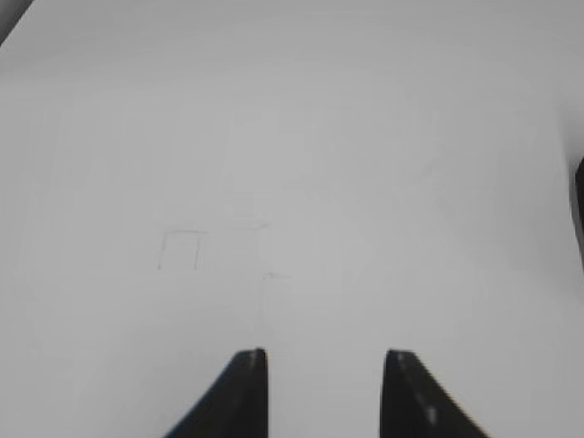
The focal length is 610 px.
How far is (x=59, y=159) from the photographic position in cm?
39.2

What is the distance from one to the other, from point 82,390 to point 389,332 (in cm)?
14.8

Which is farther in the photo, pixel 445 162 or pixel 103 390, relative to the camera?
pixel 445 162

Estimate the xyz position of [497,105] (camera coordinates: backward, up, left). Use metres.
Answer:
(-0.446, 0.084, -0.151)

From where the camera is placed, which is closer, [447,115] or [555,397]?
[555,397]

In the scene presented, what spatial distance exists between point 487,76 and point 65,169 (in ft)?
1.028

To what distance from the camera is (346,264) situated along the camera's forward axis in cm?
33.7

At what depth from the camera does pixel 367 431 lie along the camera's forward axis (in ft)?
0.888

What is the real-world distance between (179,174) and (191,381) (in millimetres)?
144

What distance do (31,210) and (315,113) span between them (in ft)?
0.638

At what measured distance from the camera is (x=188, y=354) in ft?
0.976

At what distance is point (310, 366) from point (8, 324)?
150mm

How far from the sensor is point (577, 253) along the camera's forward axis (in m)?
0.345

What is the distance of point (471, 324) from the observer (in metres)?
0.310

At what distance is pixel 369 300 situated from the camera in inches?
12.61

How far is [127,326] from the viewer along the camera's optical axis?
0.308 metres

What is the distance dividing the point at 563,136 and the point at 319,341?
0.243 metres

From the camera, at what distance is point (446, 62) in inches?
19.04

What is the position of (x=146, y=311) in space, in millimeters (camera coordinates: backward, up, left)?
(-314, -47, 74)

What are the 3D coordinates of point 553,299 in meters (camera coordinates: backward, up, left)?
(-0.322, -0.043, -0.140)
